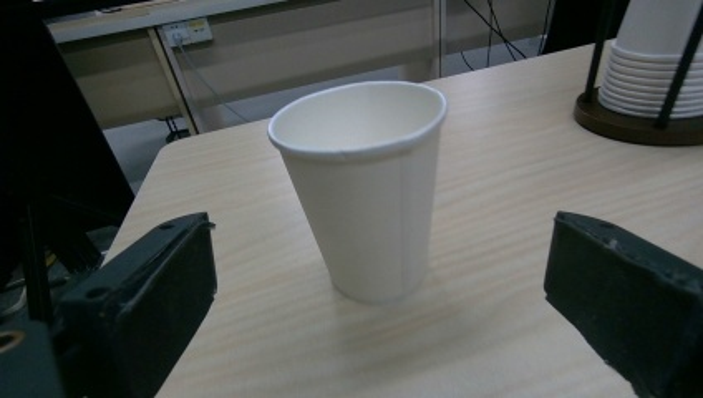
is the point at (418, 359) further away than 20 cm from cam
No

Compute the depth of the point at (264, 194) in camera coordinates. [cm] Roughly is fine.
28 cm

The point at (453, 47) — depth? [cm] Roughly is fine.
172 cm

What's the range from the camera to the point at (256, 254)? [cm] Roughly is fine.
22 cm

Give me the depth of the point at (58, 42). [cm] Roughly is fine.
139 cm

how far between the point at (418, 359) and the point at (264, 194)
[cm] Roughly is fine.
17 cm

